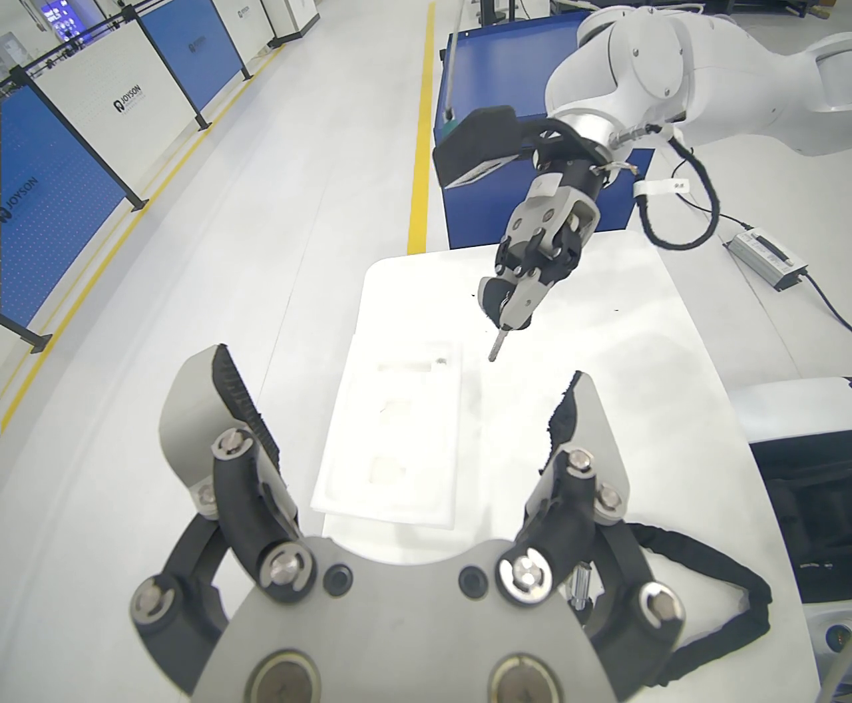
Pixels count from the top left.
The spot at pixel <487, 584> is 41.5 cm above the table.
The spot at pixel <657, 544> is 1.6 cm above the table.
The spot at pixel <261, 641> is 42.6 cm above the table.
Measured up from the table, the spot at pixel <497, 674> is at 41.8 cm.
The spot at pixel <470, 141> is 38.1 cm above the table.
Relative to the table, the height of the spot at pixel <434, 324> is 0.0 cm.
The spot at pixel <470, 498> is 0.0 cm above the table.
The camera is 48.9 cm above the table.
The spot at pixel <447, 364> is 3.1 cm above the table.
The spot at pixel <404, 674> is 42.2 cm above the table.
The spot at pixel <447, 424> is 3.5 cm above the table.
